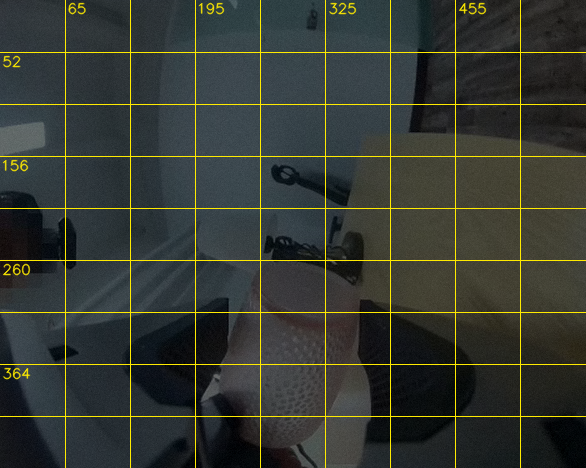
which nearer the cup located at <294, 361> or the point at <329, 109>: cup located at <294, 361>
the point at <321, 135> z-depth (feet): 4.4
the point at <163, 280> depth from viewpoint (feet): 4.8
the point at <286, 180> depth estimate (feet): 4.2
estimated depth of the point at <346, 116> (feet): 4.1
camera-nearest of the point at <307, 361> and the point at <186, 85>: point at <307, 361>
